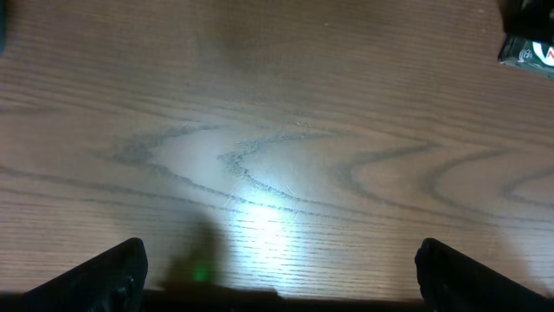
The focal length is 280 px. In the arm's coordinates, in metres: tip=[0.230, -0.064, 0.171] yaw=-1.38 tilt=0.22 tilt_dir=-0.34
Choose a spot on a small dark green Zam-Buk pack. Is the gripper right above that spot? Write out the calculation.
Small dark green Zam-Buk pack: at (528, 48)
Going straight down, the gripper lands at: (256, 142)
Error right in the picture ≈ 0.247 m
Error up in the picture ≈ 0.088 m
Picture right, in the arm's axes = (cos(yaw), sin(yaw)) = (cos(-1.38), sin(-1.38)) = (0.190, -0.982)
Picture up, in the arm's axes = (-sin(yaw), cos(yaw)) = (0.982, 0.190)
Move = error right × picture right + error up × picture up = 0.247 × (0.190, -0.982) + 0.088 × (0.982, 0.190) = (0.133, -0.226) m
New position = tip + move = (0.230, -0.064) + (0.133, -0.226) = (0.363, -0.290) m
Distance to move = √(0.133² + (-0.226)²) = 0.262 m
Lined up (within 0.02 m)? 0.262 ≥ 0.02, so no
